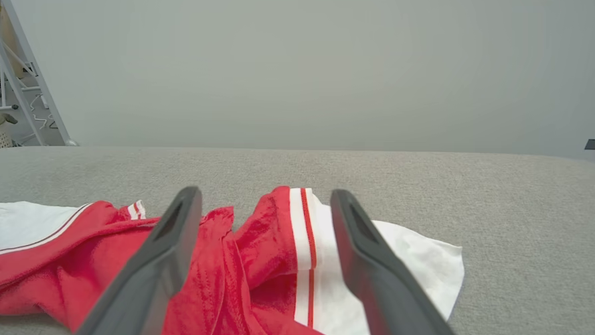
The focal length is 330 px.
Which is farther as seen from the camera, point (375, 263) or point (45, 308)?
point (45, 308)

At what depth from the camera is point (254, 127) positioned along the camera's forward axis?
2.229 ft

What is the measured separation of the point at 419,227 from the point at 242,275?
7.03 inches

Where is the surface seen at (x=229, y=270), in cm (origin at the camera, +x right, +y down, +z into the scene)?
(-4.5, 6.8, 21.6)

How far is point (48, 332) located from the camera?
228 millimetres

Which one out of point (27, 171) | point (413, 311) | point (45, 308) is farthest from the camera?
point (27, 171)

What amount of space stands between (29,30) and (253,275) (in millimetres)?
815

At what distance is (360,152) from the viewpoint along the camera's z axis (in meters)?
0.465

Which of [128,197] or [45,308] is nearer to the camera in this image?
[45,308]

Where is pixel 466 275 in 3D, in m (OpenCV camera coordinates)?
(0.130, 0.083, 0.273)

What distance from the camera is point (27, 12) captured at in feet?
2.080

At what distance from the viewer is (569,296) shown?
0.834 ft

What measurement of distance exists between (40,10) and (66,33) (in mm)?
72

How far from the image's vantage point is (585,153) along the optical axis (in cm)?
59.8

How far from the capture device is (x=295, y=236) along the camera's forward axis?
0.734ft

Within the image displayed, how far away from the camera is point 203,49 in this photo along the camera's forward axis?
0.612m

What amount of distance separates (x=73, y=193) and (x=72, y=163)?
0.106 metres

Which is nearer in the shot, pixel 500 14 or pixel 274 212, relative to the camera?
pixel 274 212

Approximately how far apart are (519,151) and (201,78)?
1.951ft

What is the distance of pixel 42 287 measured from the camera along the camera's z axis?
0.221 metres

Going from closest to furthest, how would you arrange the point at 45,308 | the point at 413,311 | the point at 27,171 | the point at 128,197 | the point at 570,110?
the point at 413,311, the point at 45,308, the point at 128,197, the point at 27,171, the point at 570,110

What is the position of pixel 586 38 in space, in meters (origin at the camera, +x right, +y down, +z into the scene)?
(0.416, -0.186, 0.512)

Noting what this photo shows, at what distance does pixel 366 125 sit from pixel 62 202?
1.668 ft
